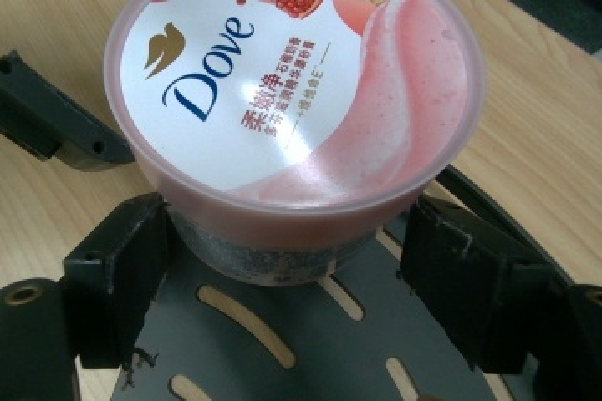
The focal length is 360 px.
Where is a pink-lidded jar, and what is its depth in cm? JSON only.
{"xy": [296, 104], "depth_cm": 7.3}
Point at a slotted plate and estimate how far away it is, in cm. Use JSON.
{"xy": [343, 353], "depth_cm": 16.8}
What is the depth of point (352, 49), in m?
0.079
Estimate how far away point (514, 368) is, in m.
0.069
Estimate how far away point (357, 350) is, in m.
0.169
